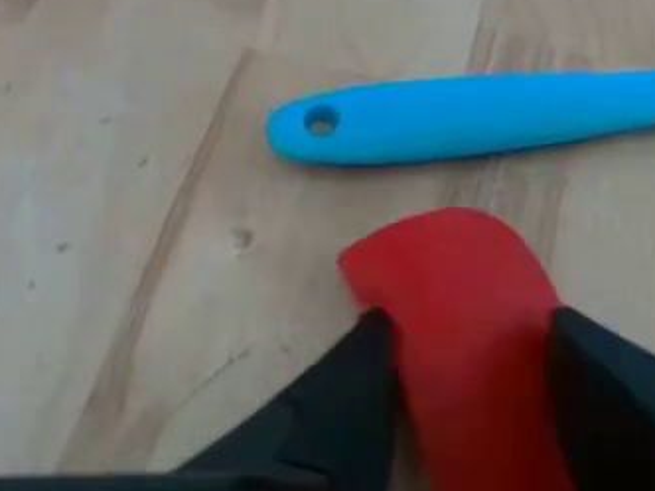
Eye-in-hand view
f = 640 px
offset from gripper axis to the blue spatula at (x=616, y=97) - 27 mm to the right, 38 mm up
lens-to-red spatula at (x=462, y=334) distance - 97 mm
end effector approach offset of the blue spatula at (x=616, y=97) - 15 mm
